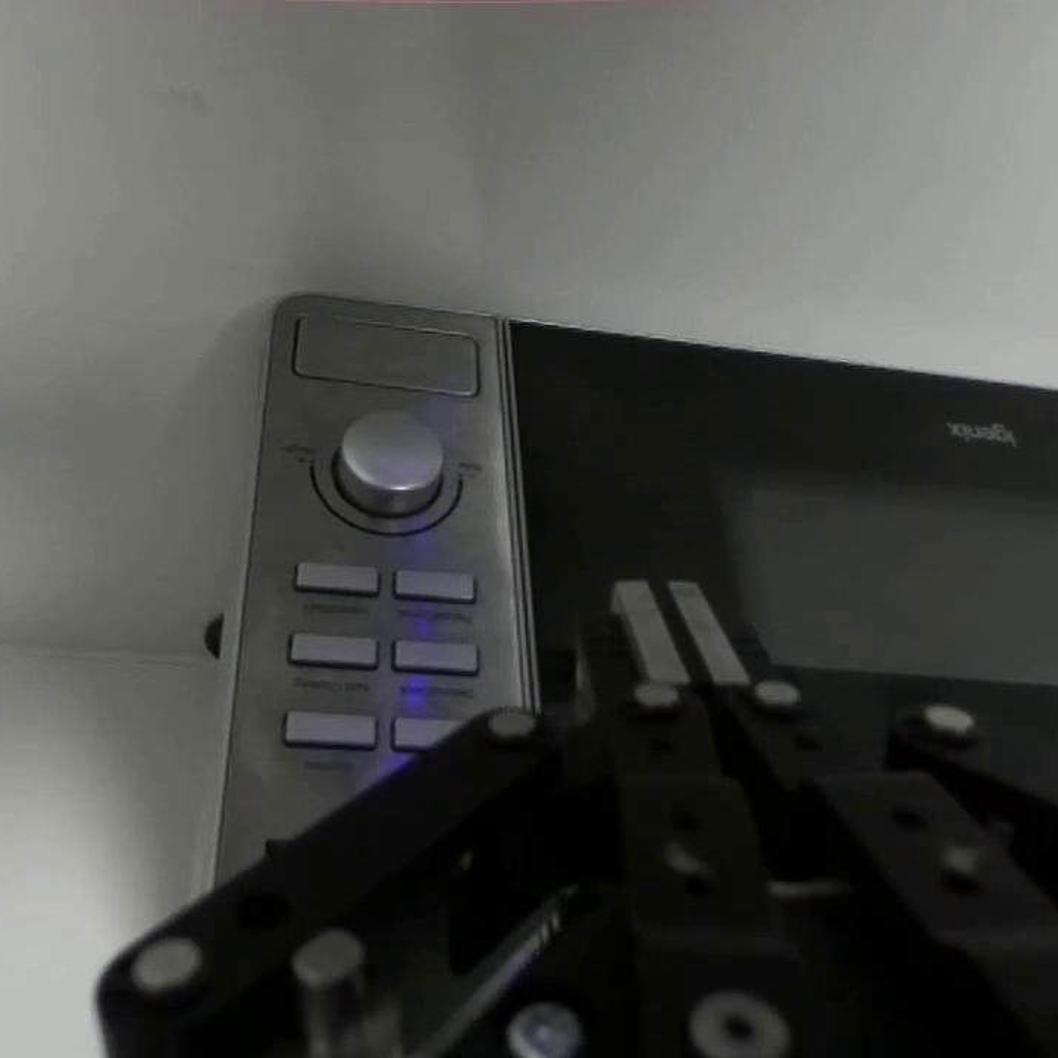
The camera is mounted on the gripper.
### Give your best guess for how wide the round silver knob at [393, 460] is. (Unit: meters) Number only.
0.032

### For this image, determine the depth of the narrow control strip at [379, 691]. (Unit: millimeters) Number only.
258

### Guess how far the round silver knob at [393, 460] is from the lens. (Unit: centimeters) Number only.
28.5

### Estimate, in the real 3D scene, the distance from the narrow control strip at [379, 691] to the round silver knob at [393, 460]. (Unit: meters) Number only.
0.067

